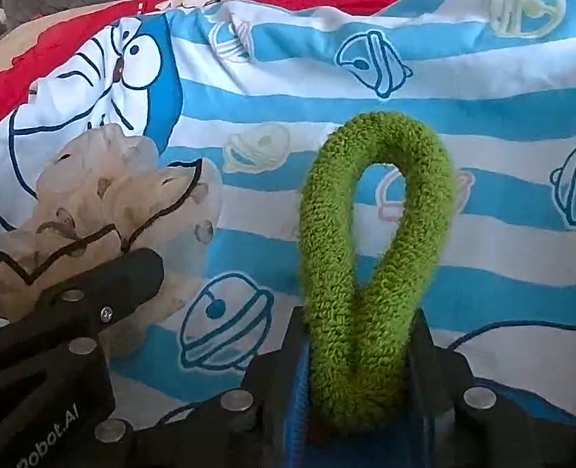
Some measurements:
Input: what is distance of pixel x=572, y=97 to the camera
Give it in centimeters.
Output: I'd estimate 13.9 cm.
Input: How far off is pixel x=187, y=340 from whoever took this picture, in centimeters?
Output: Maybe 13.9 cm.
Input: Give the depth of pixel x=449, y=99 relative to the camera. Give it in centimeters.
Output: 17.1 cm.
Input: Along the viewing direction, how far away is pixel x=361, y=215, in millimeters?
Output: It's about 155 mm away.
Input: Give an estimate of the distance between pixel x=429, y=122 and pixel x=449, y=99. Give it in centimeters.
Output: Close to 1.4 cm.
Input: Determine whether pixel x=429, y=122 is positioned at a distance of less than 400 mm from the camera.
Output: Yes
